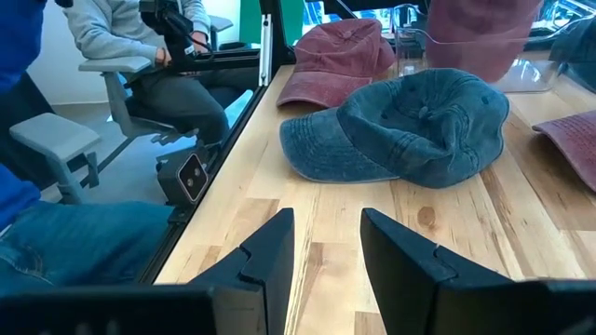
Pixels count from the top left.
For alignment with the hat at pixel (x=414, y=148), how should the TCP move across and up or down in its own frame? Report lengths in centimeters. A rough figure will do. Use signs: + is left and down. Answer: (-10, 3)
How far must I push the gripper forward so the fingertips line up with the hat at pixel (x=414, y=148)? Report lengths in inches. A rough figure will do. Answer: 8
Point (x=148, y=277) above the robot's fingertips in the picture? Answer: no
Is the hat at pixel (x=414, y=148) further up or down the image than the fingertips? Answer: up
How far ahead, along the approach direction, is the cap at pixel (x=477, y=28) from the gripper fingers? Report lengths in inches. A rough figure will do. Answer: 15
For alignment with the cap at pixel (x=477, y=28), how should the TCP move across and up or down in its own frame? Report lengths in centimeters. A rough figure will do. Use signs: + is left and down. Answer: (-24, -9)
